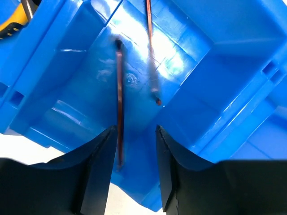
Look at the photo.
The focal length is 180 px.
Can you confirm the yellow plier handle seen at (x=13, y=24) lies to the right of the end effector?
no
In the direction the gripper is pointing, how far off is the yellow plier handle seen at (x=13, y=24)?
106 mm
